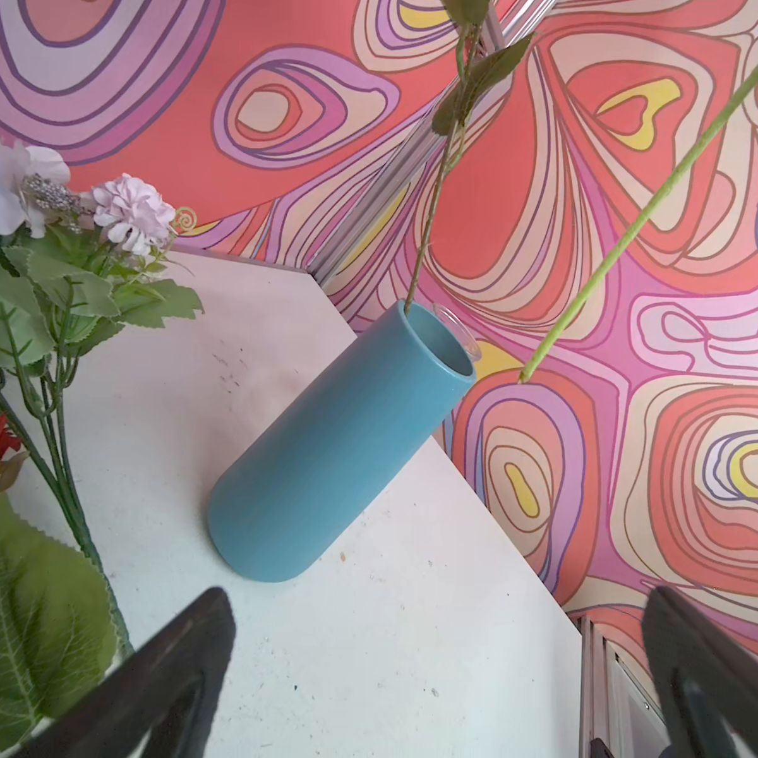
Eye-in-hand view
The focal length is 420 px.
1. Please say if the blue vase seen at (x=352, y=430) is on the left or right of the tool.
left
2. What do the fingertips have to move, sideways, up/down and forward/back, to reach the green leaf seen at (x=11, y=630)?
left 0.178 m, down 0.083 m, forward 0.054 m
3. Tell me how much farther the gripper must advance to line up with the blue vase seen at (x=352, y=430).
about 0.159 m
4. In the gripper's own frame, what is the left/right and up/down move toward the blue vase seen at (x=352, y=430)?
left 0.051 m, down 0.060 m
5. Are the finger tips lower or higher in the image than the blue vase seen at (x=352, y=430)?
lower
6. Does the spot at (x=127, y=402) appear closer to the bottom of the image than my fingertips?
no
